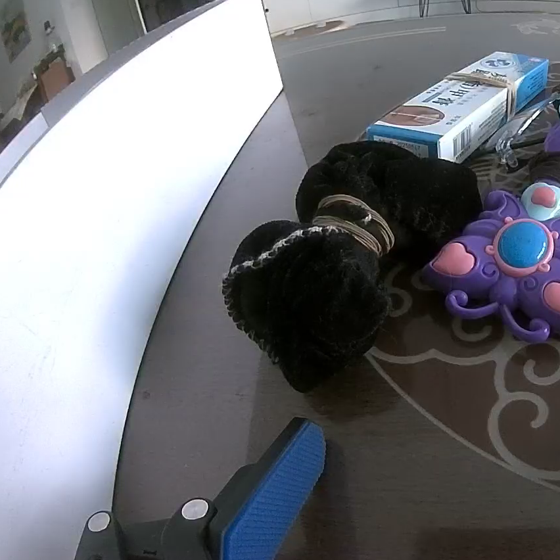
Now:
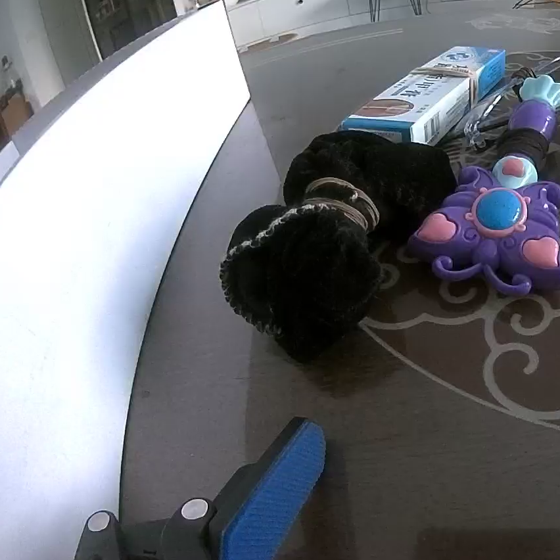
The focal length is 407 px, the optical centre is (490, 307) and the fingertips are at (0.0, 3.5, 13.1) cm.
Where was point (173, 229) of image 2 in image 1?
[188, 225]
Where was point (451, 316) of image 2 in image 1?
[461, 355]
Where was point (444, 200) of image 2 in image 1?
[465, 227]
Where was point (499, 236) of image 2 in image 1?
[520, 275]
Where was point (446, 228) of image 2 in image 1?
[464, 261]
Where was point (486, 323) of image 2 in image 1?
[497, 366]
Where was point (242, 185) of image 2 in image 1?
[264, 183]
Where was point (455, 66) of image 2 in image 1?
[494, 74]
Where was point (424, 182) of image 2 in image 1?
[446, 205]
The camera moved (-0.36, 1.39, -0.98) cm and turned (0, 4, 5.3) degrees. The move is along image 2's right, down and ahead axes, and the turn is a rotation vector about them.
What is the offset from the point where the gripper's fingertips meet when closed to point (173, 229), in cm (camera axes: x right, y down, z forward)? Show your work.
Same point in image 1: (188, 225)
Lens distortion: too large to triangulate
Depth by eye ~ 16.8 cm
Right of the camera ~ -17.2 cm
Down from the camera ~ -4.2 cm
From the fingertips = (right, down, depth) - fingertips = (-17.2, -4.2, 16.8) - (0.0, 3.5, 13.1) = (-17.2, -7.7, 3.7) cm
Would the fingertips close on that exact spot? no
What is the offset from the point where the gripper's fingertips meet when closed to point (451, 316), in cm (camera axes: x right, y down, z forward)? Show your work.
Same point in image 1: (461, 355)
Lens distortion: small
Corrected for the turn = (461, 355) rotated by (0, -4, -5.3) degrees = (437, 359)
Disparity in y = 359 - 316 = 43 px
Pixels from centre = 359 - 307 = 52 px
Depth = (focal length * move down - pixels from centre * move ahead) / disparity = (407 * 1.39 - 52 * (-0.98)) / 43 = (565.73 - (-50.96)) / 43 = 616.69 / 43 = 14.3 cm
Right of the camera = (x - centre x) * depth / focal length = (451 - 490) * 14.3 / 407 = -1.4 cm
Down from the camera = (y - centre y) * depth / focal length = (316 - 307) * 14.3 / 407 = 0.3 cm
From the fingertips = (right, down, depth) - fingertips = (-1.4, 0.3, 14.3) - (0.0, 3.5, 13.1) = (-1.4, -3.2, 1.2) cm
Would the fingertips close on that exact spot? no
